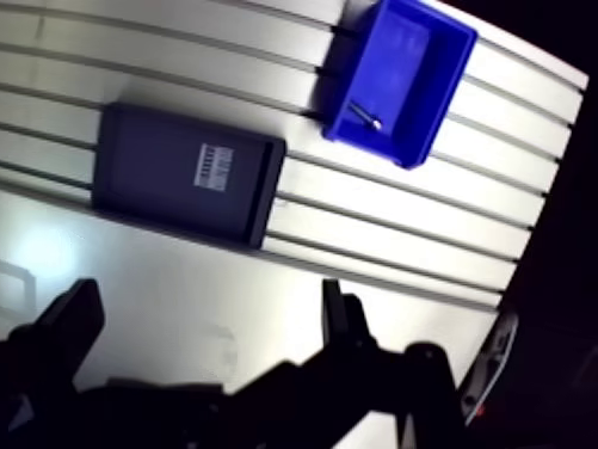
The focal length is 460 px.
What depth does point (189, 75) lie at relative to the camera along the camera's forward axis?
48.0 cm

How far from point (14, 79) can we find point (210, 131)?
26.5 cm

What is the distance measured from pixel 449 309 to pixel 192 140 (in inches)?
15.44

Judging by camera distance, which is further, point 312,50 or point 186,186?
point 186,186

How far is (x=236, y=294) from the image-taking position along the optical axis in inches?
22.28

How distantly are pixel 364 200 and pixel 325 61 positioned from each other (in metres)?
0.168

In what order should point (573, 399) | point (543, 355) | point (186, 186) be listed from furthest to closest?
point (573, 399) > point (543, 355) > point (186, 186)

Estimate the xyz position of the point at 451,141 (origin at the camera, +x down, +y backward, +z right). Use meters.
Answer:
(-0.099, -0.517, 0.181)

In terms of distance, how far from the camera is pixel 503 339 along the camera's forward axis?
60.1cm

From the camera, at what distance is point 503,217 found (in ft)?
1.839

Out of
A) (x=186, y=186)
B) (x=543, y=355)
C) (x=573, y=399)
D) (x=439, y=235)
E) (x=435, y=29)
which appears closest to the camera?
(x=435, y=29)

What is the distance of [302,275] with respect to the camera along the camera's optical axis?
0.559m

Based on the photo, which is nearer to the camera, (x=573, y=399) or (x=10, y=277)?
(x=10, y=277)

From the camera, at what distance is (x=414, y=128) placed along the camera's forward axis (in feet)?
1.586

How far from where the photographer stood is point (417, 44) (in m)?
0.476

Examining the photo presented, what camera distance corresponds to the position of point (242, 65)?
0.479 m

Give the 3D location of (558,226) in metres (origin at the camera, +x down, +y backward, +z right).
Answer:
(0.001, -1.371, 0.877)

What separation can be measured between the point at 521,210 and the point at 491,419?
154.5 centimetres

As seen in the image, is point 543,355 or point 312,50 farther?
point 543,355

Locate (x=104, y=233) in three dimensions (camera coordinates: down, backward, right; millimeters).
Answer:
(10, -530, -240)

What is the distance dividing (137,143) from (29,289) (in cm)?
26.9

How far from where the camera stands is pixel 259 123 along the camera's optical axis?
19.82 inches

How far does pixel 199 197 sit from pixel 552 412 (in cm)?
196.4
